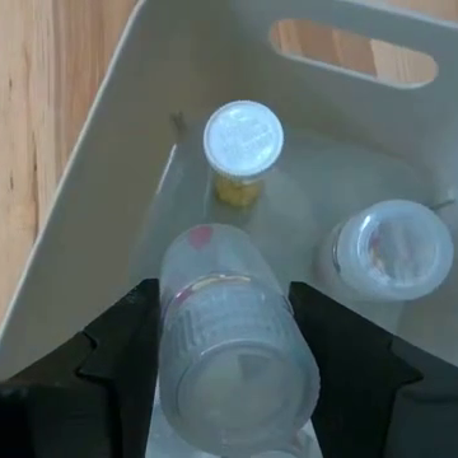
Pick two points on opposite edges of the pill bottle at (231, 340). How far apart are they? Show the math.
Physical size ≈ 2.9 cm
Opposite edges: (159, 340), (304, 340)
Size in the image = 304 - 159 = 145 px
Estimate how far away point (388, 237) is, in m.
0.126
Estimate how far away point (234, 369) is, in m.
0.073
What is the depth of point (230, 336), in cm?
7.3
